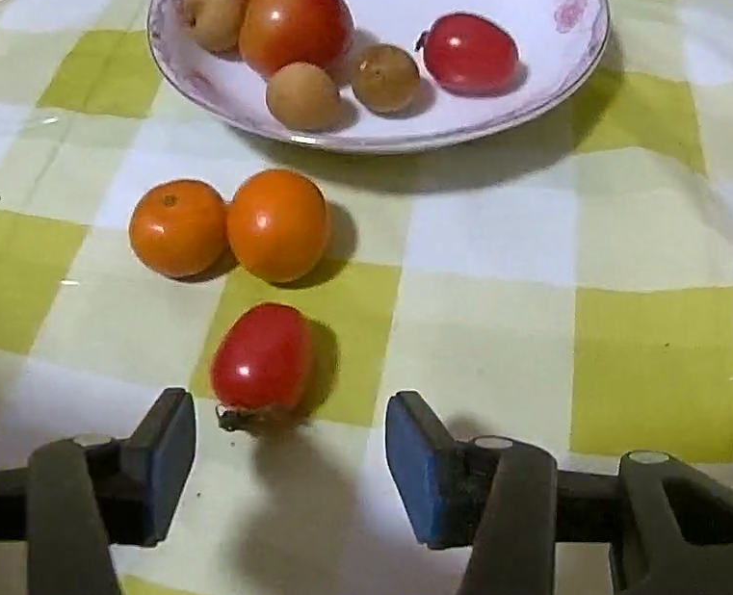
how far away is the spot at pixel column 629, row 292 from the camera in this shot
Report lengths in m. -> 0.222 m.
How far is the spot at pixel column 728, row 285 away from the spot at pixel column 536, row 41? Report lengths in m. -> 0.129 m.
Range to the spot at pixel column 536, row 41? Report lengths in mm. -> 278 mm.
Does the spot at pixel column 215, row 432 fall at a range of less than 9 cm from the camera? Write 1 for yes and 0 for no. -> 0
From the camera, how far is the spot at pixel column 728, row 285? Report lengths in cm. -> 21.4 cm.
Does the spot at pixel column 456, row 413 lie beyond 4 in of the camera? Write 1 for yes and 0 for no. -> 1
